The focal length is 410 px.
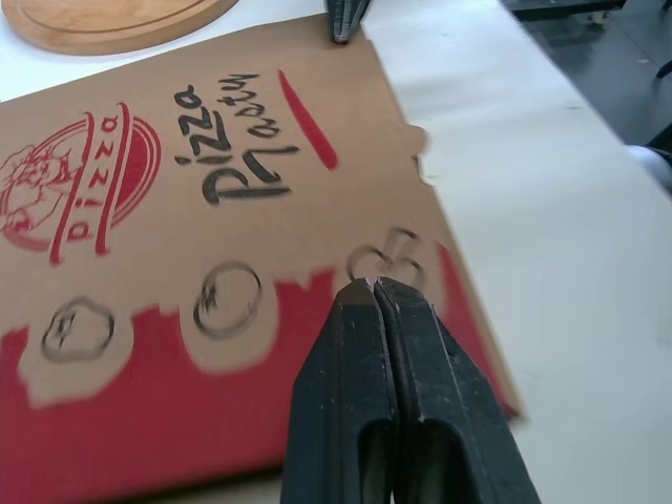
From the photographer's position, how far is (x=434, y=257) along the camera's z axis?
11.4 centimetres

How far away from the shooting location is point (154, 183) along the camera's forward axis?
5.77 inches

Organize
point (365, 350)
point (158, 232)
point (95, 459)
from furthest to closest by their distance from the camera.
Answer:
point (158, 232) → point (95, 459) → point (365, 350)

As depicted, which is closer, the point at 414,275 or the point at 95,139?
the point at 414,275

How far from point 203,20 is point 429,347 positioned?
0.29m

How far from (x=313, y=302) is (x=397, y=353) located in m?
0.05

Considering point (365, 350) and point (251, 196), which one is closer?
point (365, 350)

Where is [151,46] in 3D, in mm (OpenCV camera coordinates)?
(-121, -134, 267)

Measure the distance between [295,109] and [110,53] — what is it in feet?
0.62

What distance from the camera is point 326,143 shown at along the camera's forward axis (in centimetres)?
14.4

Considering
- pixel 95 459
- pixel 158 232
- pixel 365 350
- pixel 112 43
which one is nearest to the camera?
pixel 365 350

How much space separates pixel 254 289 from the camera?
0.11 metres

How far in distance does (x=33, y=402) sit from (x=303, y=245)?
3.21 inches

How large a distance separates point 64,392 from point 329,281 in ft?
0.24

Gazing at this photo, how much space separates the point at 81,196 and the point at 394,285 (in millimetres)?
126

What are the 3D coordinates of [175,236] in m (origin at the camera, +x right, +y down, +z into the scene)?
(-0.051, -0.005, 0.131)

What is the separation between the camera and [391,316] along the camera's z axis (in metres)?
0.07

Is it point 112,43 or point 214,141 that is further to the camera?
point 112,43

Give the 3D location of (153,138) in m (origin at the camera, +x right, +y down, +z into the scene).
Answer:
(-0.074, -0.046, 0.165)

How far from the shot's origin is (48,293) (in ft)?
0.42

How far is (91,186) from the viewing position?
0.493 feet

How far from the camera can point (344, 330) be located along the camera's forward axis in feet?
0.23

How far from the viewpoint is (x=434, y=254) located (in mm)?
114
